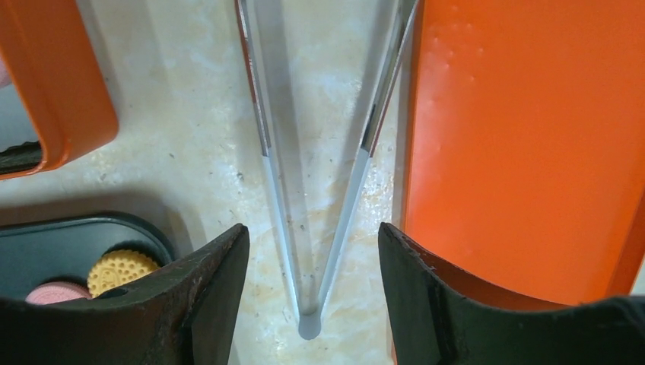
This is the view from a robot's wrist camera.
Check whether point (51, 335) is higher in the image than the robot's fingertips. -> No
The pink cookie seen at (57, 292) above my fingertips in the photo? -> No
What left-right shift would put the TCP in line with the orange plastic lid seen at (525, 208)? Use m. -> Right by 0.161 m
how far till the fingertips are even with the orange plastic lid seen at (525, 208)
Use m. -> 0.068 m
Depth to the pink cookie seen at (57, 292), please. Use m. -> 0.223 m
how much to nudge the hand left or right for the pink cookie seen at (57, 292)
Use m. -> Left by 0.178 m
